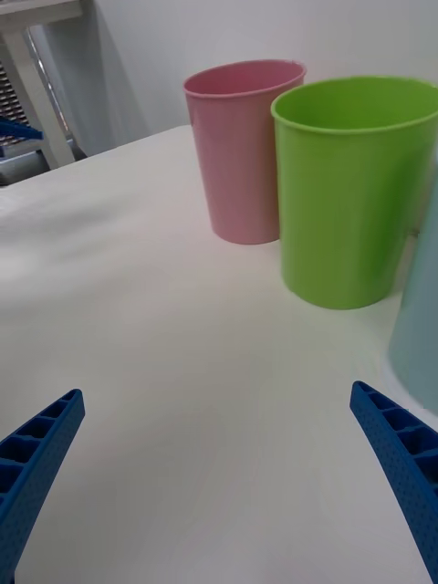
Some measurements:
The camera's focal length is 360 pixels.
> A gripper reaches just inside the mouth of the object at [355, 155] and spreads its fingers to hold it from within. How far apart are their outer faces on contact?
15.7 cm
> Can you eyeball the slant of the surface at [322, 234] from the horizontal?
89 degrees
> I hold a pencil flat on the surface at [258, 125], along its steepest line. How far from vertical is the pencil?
7 degrees
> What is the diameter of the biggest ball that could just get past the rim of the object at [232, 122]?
15.8 cm
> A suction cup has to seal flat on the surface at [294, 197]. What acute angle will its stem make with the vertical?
87 degrees
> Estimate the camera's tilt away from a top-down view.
47 degrees
